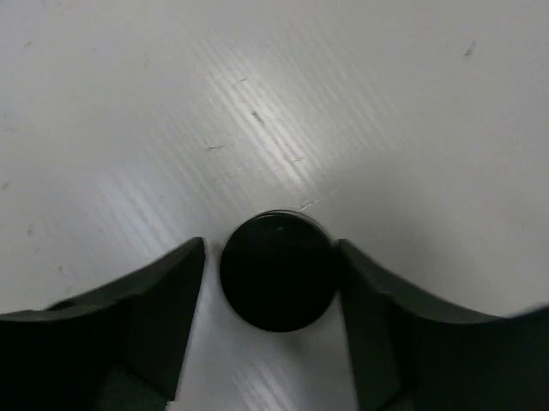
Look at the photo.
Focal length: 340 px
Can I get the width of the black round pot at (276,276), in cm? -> ~5.0 cm
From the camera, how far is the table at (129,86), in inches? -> ~6.4 in
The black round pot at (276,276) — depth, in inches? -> ~5.7 in
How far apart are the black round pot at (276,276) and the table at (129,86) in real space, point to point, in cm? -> ~11.5 cm
